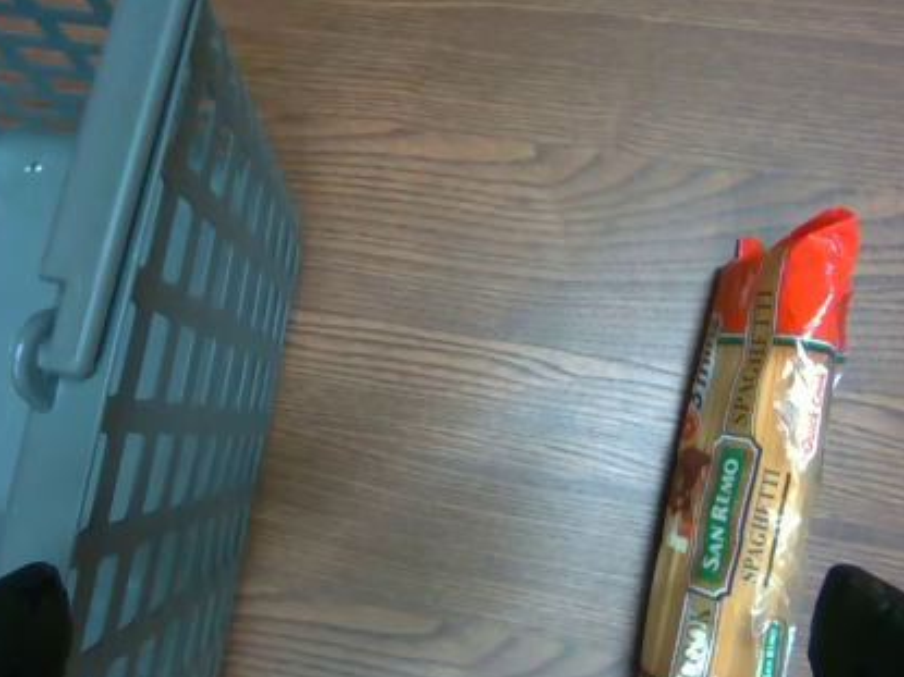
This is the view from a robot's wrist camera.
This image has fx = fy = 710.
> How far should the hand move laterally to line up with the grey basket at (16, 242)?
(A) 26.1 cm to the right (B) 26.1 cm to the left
B
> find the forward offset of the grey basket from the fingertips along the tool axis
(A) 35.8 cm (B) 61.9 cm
A
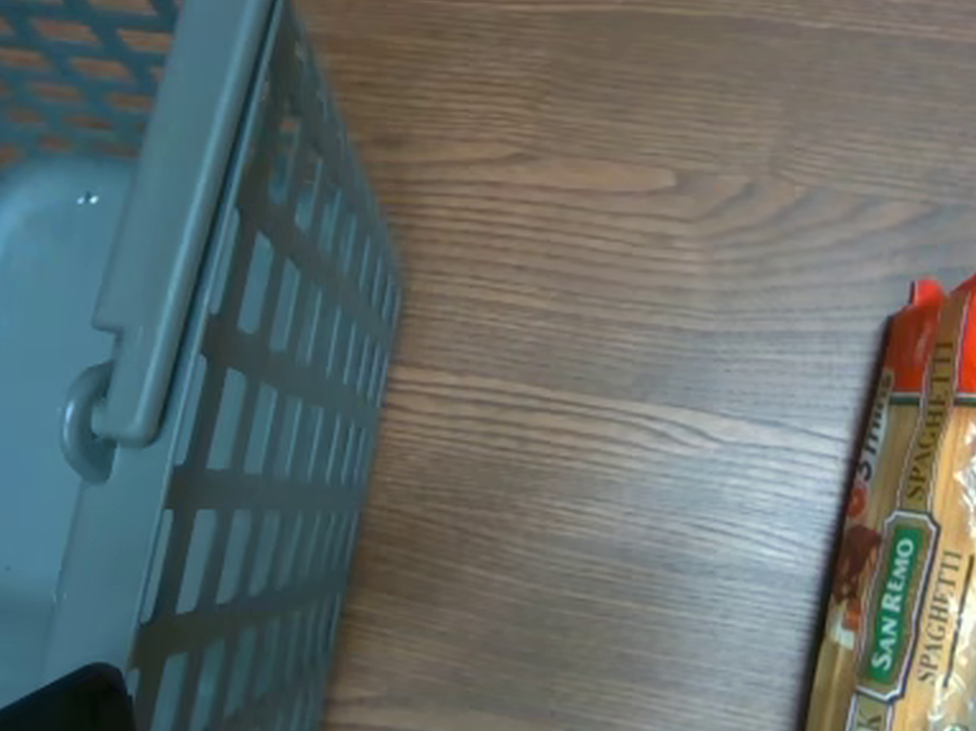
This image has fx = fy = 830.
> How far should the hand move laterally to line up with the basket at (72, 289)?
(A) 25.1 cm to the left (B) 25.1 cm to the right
A
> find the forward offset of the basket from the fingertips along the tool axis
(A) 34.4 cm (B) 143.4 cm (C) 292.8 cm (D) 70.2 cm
A
